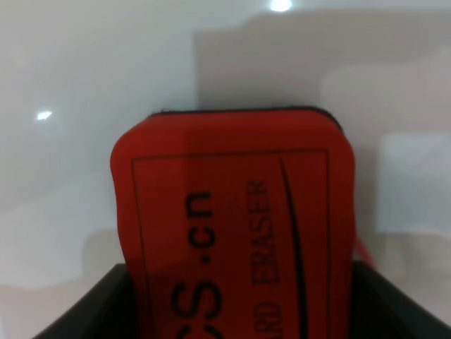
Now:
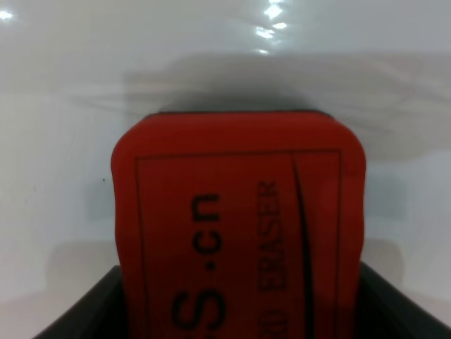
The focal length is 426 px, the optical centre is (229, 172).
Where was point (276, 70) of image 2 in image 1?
out of view
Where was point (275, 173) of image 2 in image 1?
moved
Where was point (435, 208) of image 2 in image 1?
out of view
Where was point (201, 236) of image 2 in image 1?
moved
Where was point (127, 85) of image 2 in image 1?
out of view
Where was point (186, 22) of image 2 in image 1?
out of view
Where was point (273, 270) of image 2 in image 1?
moved
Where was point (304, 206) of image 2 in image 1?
moved
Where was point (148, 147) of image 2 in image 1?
moved
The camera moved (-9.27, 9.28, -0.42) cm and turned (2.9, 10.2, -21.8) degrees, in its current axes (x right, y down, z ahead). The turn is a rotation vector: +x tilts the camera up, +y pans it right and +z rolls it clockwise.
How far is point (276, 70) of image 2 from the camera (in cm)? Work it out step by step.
Match in image 1: out of view, so can't triangulate
Estimated depth: about 12.3 cm
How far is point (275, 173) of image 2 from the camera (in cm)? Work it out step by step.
Match in image 1: it moved, so can't triangulate
Estimated depth: about 9.1 cm
